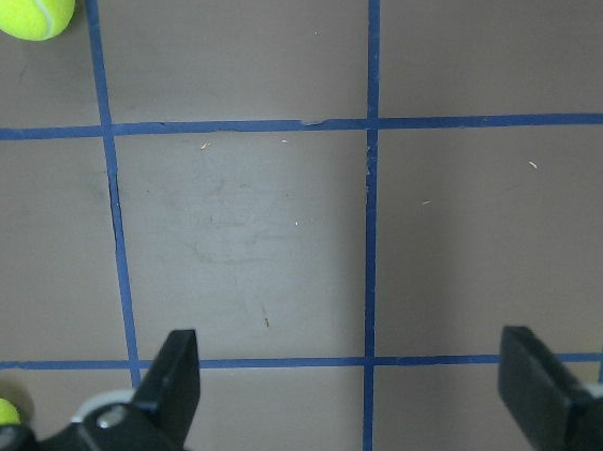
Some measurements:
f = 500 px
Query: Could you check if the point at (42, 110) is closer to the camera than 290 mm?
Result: no
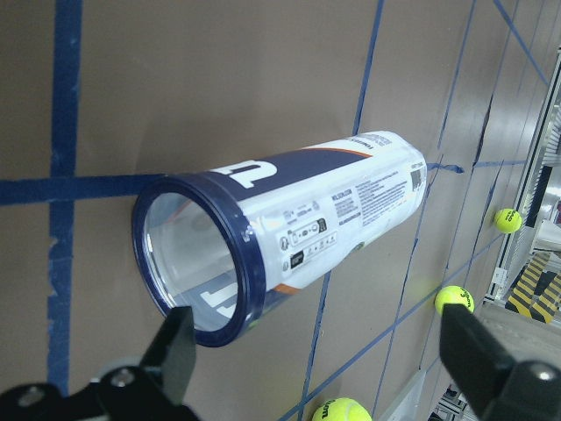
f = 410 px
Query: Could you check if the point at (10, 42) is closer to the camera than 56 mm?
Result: no
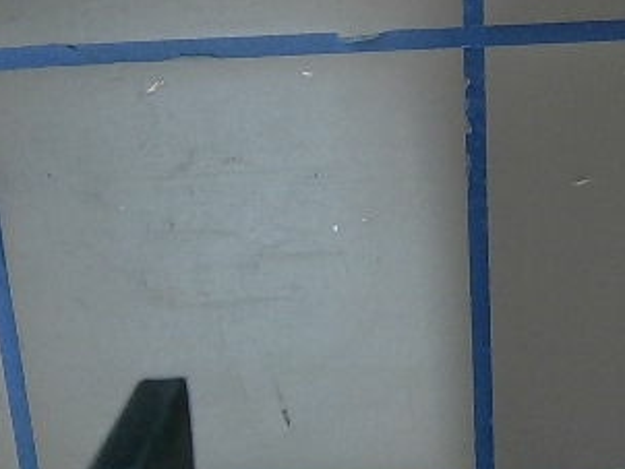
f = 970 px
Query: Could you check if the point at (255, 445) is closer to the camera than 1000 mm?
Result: yes
